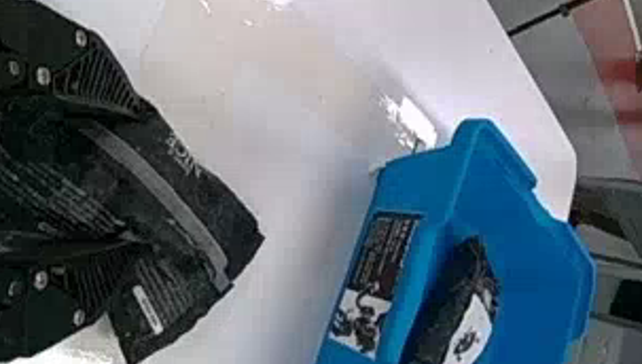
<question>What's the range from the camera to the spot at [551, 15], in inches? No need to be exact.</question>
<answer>approx. 49 in</answer>
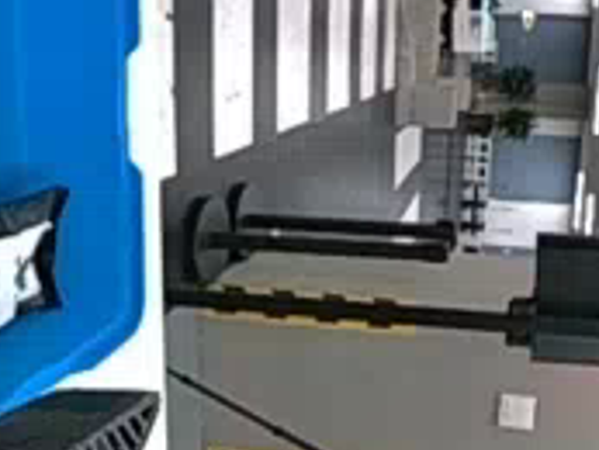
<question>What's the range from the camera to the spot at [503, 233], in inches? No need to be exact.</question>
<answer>approx. 377 in</answer>
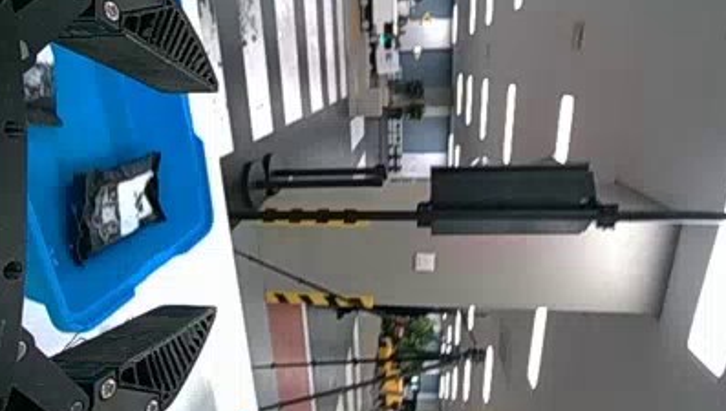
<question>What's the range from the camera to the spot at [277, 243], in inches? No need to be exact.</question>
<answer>approx. 110 in</answer>
